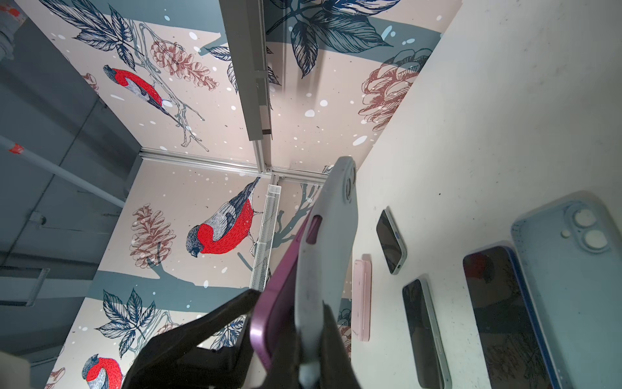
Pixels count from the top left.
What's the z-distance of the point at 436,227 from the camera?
Estimated at 38.2 centimeters.
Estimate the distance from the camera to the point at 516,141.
26.0 centimeters or so.
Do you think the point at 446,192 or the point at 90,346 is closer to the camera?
The point at 446,192, I think.
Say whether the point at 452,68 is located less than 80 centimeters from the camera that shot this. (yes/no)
Yes
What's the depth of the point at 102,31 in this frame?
Roughly 53.7 centimeters from the viewpoint.
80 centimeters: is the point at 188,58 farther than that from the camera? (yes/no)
No
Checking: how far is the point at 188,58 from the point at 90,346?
It comes to 90.8 centimeters.
